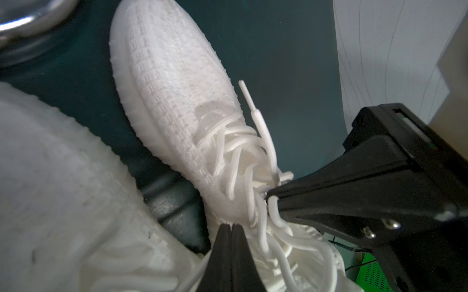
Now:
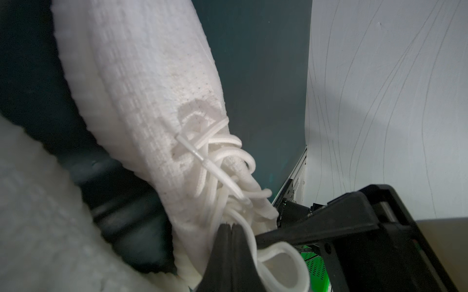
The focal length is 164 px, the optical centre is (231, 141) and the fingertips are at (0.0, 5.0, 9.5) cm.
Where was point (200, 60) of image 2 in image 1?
[211, 70]
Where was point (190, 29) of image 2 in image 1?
[200, 48]
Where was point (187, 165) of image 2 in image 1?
[206, 149]
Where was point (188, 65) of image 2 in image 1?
[202, 76]
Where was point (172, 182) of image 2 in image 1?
[197, 163]
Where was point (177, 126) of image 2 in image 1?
[194, 121]
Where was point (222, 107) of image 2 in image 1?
[235, 105]
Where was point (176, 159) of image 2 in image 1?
[197, 146]
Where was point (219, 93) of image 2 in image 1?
[232, 94]
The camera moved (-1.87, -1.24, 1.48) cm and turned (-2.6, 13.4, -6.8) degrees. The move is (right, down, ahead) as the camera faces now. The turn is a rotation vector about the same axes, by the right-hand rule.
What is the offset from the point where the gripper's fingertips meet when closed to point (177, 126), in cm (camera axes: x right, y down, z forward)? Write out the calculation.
In image 1: (194, 121)
Lens distortion: small
Without the rotation = (194, 121) rotated by (2.6, -13.4, 6.8) degrees = (154, 104)
Parallax in x = 154 - 177 = -23 px
Pixels from centre = 154 - 231 = -77 px
Depth = (focal length · move right - pixels from centre · move ahead) / parallax = (164 · (-1.87) - (-77) · 1.48) / (-23) = (-306.68 - (-113.96)) / (-23) = -192.72 / (-23) = 8.4 cm
Right of the camera = (x - centre x) · depth / focal length = (177 - 231) · 8.4 / 164 = -2.8 cm
Down from the camera = (y - centre y) · depth / focal length = (126 - 141) · 8.4 / 164 = -0.8 cm
Offset = (right, down, depth) - fingertips = (-2.8, -0.8, 8.4) - (0.0, 5.0, 9.5) = (-2.8, -5.8, -1.1) cm
Would the fingertips close on that exact spot? no
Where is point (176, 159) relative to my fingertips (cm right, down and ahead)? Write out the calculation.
In image 1: (197, 146)
Lens distortion: small
Without the rotation = (197, 146) rotated by (2.6, -13.4, 6.8) degrees = (154, 132)
Parallax in y = 132 - 159 = -27 px
Pixels from centre = 132 - 141 = -9 px
Depth = (focal length · move down - pixels from centre · move ahead) / parallax = (164 · (-1.24) - (-9) · 1.48) / (-27) = (-203.36 - (-13.32)) / (-27) = -190.04 / (-27) = 7.0 cm
Right of the camera = (x - centre x) · depth / focal length = (176 - 231) · 7.0 / 164 = -2.3 cm
Down from the camera = (y - centre y) · depth / focal length = (159 - 141) · 7.0 / 164 = 0.8 cm
Offset = (right, down, depth) - fingertips = (-2.3, 0.8, 7.0) - (0.0, 5.0, 9.5) = (-2.3, -4.2, -2.5) cm
Would the fingertips close on that exact spot? no
